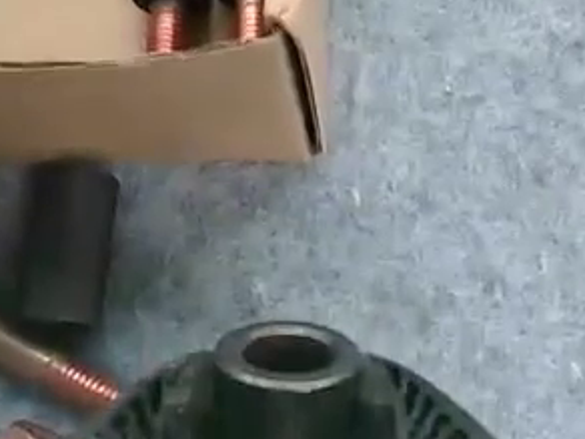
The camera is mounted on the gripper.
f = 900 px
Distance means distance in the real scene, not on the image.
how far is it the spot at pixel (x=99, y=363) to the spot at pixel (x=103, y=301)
1.4 cm.
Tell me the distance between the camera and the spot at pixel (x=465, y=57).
21.4 cm.
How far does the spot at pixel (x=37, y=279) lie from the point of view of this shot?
19.7 cm.
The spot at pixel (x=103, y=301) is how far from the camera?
20.1 cm.
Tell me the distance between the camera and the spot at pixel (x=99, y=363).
20.3 cm.
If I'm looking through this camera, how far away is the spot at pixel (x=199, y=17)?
21.2 cm.
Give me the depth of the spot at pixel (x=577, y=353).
19.1 cm.
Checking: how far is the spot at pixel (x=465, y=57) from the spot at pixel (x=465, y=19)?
1.0 cm.
